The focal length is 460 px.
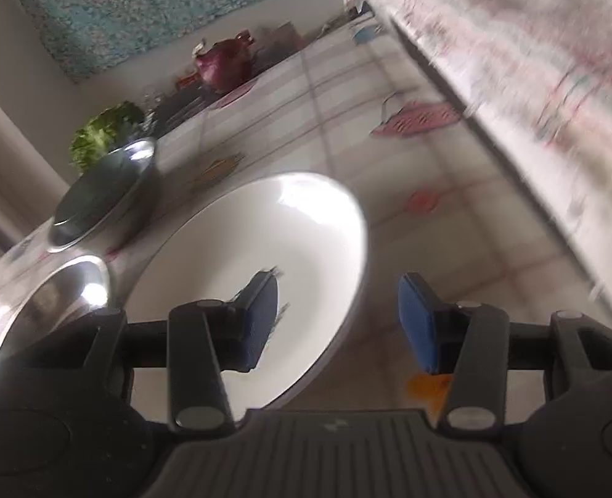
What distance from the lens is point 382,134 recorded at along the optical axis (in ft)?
1.110

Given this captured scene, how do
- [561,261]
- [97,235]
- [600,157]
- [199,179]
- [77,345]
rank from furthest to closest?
1. [199,179]
2. [97,235]
3. [561,261]
4. [600,157]
5. [77,345]

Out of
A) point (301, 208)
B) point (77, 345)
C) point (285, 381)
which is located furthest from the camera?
point (301, 208)

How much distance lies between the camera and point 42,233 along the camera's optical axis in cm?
64.8

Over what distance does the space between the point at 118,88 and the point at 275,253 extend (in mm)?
2159

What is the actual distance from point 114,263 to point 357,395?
31.5 centimetres

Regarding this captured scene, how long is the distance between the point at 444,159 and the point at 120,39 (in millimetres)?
2096

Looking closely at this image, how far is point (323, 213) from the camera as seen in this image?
0.272 metres

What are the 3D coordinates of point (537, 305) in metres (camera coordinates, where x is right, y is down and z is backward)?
(0.104, 0.029, -0.191)

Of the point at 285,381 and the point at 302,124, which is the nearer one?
the point at 285,381

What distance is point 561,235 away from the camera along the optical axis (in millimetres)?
209

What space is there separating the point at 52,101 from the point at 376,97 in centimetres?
200.5

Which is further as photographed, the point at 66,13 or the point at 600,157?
the point at 66,13

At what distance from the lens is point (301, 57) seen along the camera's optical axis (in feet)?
1.749

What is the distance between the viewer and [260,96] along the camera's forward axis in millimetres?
513

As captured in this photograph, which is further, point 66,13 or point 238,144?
point 66,13

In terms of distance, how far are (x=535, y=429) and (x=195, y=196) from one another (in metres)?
0.410

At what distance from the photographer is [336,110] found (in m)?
0.398

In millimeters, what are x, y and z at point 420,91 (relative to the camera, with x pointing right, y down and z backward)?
(97, -132, -364)

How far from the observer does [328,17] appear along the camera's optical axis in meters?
1.981

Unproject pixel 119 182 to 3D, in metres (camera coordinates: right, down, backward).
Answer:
(-0.188, -0.061, -0.432)

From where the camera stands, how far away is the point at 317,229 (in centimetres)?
27.4

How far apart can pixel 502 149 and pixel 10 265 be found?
72.6cm
